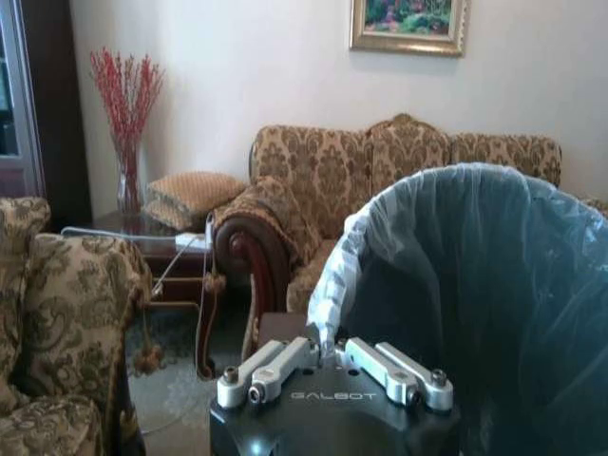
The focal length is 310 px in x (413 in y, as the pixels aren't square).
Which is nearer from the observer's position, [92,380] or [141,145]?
[92,380]

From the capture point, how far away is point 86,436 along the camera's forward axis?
2.219 feet

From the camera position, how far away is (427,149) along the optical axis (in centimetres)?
201.1

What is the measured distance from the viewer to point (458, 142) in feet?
6.711

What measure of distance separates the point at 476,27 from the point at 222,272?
2162 mm

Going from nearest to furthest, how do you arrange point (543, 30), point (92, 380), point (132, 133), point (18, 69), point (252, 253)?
1. point (92, 380)
2. point (252, 253)
3. point (18, 69)
4. point (132, 133)
5. point (543, 30)

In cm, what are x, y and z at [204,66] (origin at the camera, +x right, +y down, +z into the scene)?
(-69.4, -83.5, 208.6)

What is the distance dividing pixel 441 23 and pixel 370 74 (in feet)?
1.851

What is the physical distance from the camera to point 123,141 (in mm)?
1917

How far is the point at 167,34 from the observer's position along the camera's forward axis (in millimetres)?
2037

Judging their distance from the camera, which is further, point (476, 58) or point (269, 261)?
point (476, 58)

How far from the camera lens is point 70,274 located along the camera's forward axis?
32.12 inches

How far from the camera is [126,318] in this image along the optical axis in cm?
82.6

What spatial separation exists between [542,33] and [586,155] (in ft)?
2.592

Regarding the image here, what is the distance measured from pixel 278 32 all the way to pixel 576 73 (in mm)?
2202

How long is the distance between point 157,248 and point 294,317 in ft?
2.827

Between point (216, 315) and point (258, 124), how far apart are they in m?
1.131

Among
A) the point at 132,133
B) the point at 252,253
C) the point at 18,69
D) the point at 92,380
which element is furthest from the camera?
the point at 132,133

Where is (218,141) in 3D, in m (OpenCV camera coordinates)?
(-0.625, -0.475, 2.162)

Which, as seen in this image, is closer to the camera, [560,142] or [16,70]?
[16,70]

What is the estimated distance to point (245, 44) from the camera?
208.6 centimetres

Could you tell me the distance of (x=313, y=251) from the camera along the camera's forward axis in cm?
158.5

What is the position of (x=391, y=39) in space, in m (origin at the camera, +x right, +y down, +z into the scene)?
(0.594, -1.014, 2.167)
